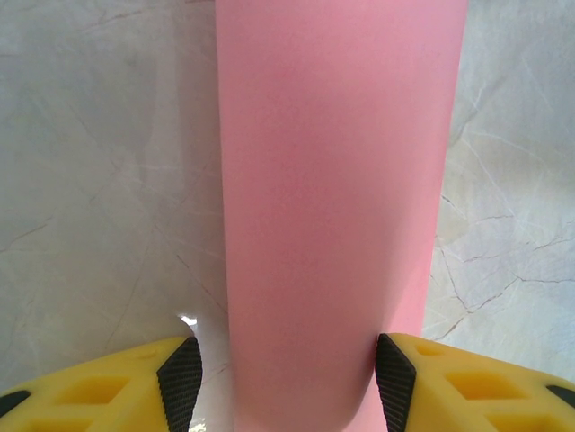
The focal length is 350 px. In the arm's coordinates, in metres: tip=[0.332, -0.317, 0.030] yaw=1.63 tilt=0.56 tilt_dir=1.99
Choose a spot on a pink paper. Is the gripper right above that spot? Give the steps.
Pink paper: pixel (338, 87)
Spot straight below the gripper: (285, 350)
Error right in the image ≈ 0.010 m
Error up in the image ≈ 0.065 m
Image right, in the arm's axes = (cos(yaw), sin(yaw)) = (cos(1.63), sin(1.63)) = (-0.059, 0.998)
Image up, in the arm's axes = (-sin(yaw), cos(yaw)) = (-0.998, -0.059)
Move = error right × image right + error up × image up = 0.010 × (-0.059, 0.998) + 0.065 × (-0.998, -0.059) = (-0.065, 0.006) m
Target = tip + move = (0.332, -0.317) + (-0.065, 0.006) = (0.267, -0.311) m
Length of the move = √((-0.065)² + 0.006²) = 0.065 m
Lined up (within 0.02 m)? 0.065 ≥ 0.02, so no
